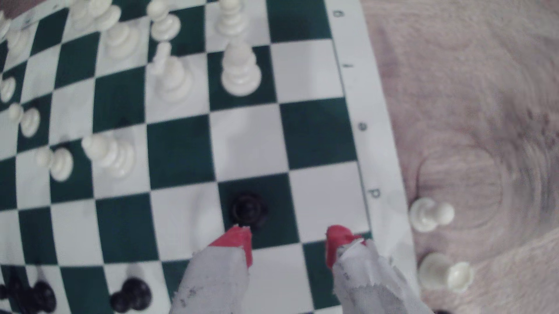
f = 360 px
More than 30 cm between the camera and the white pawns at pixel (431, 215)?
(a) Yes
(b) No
b
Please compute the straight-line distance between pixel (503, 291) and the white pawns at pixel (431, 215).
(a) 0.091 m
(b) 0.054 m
a
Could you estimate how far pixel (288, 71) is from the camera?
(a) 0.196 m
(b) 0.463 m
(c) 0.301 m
a
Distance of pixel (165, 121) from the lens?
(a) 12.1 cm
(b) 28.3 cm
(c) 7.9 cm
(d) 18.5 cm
d
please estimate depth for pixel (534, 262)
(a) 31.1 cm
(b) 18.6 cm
b
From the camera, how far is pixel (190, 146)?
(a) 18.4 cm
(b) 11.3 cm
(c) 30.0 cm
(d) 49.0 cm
a
